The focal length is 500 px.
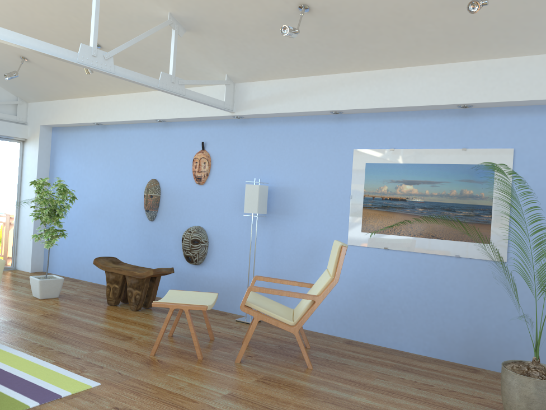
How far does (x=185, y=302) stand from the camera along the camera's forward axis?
4109mm

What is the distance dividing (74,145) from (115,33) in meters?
2.64

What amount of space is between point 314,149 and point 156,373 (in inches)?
105

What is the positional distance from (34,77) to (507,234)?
602 cm

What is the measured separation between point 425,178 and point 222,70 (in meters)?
2.37

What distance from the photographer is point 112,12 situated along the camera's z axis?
15.6 feet

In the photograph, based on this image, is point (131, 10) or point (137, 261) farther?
point (137, 261)

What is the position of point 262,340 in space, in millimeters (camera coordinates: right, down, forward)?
(-101, 1251, 4602)

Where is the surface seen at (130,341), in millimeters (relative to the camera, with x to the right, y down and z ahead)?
(-1233, 1179, 4295)

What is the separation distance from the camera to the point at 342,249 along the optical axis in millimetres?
3873

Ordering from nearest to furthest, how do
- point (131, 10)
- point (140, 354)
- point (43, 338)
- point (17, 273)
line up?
point (140, 354) < point (43, 338) < point (131, 10) < point (17, 273)

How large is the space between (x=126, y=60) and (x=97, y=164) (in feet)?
6.30

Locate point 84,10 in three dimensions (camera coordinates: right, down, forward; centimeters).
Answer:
(-186, -192, 486)

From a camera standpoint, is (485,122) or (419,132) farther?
(419,132)

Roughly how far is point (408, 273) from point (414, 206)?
62 cm

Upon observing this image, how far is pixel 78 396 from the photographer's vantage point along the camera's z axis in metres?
3.09

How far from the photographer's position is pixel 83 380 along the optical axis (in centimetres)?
332

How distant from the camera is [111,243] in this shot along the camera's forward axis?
22.1 feet

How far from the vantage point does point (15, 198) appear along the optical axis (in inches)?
297

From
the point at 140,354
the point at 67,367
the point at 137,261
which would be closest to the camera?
the point at 67,367

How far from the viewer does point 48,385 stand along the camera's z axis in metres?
3.19

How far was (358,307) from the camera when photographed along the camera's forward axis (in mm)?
4795

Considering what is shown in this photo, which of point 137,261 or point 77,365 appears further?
point 137,261
